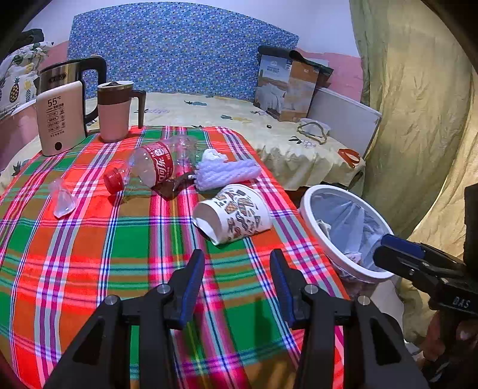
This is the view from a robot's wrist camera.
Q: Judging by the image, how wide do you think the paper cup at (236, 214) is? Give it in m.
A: 0.060 m.
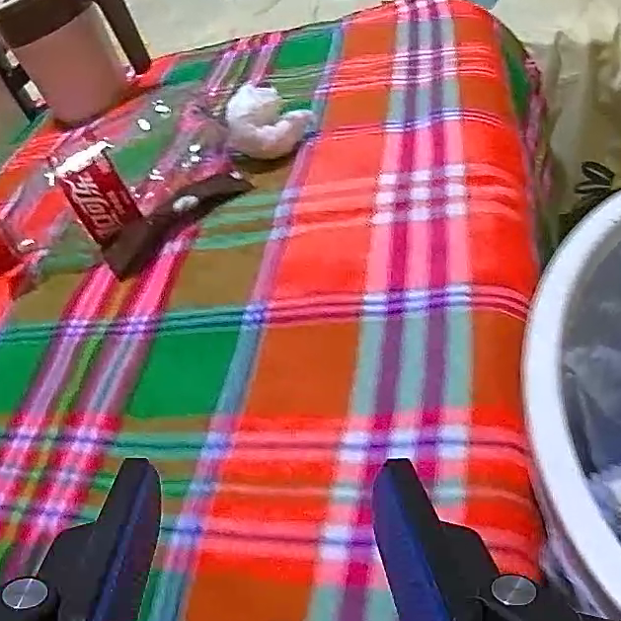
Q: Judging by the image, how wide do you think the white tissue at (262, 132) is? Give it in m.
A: 0.045 m.
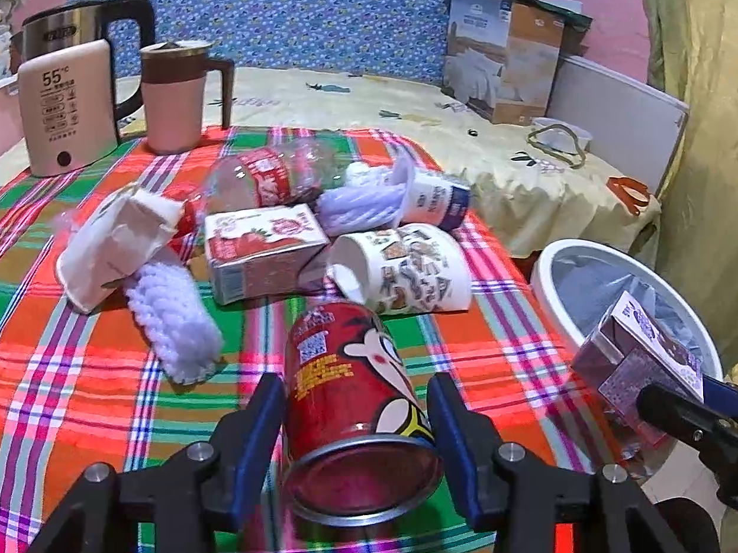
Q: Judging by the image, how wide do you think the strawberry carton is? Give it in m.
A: 0.070 m.
